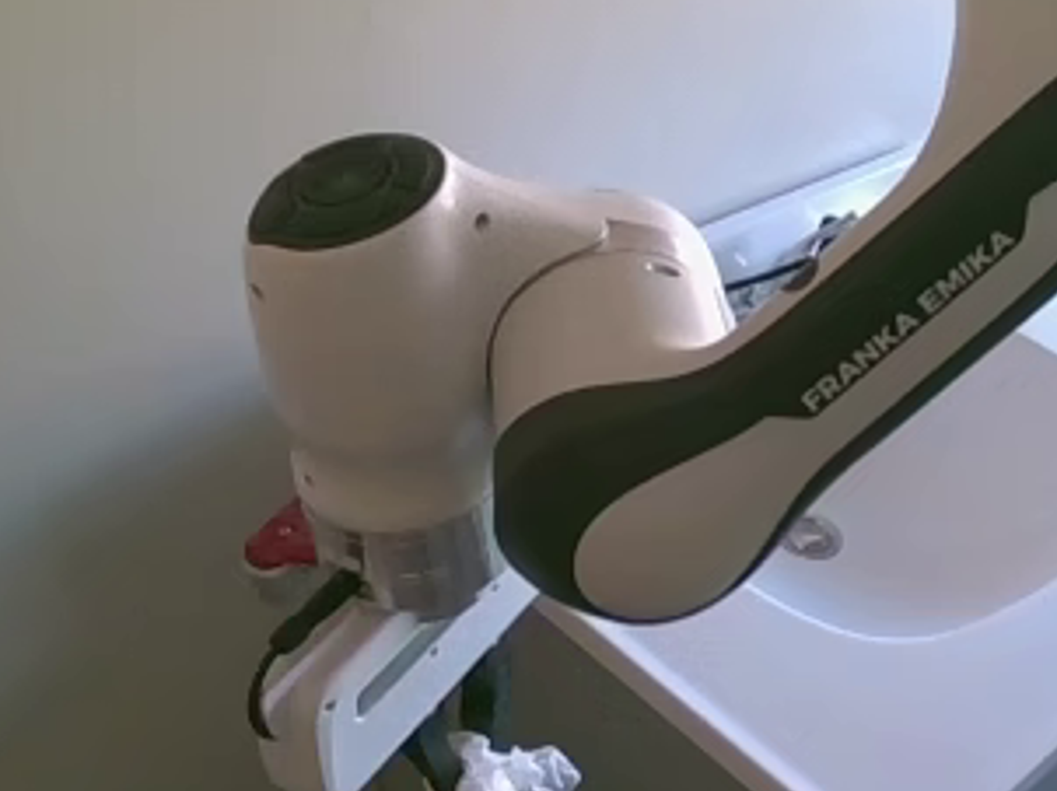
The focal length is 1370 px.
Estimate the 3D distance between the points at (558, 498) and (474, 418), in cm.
9.2
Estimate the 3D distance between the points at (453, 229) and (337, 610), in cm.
17.2
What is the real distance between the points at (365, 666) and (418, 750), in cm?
12.6
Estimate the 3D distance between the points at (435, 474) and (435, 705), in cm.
16.0
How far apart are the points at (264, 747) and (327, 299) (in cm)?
20.9
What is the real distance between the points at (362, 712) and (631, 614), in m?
0.17
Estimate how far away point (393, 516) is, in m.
0.53
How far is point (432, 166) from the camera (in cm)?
47.6
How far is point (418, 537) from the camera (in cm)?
53.9
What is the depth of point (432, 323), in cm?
47.9
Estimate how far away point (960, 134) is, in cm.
42.3
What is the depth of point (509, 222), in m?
0.49
